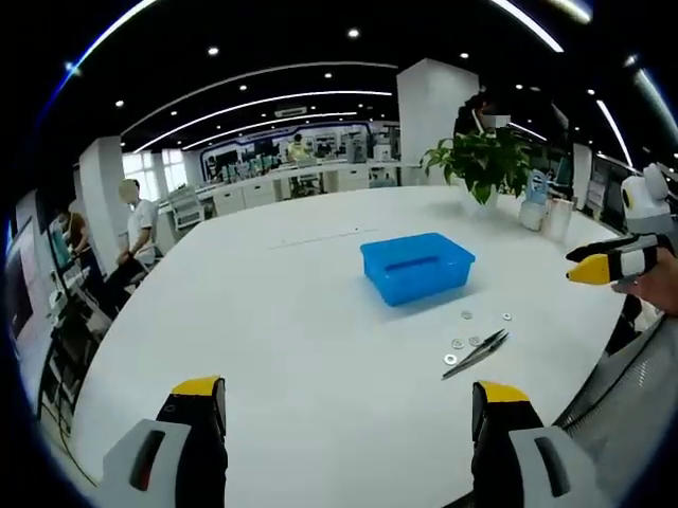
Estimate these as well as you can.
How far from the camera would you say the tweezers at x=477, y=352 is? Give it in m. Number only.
0.24

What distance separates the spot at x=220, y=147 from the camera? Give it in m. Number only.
4.27

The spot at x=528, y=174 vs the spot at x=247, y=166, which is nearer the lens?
spot at x=528, y=174

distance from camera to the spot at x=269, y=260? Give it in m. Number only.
0.49

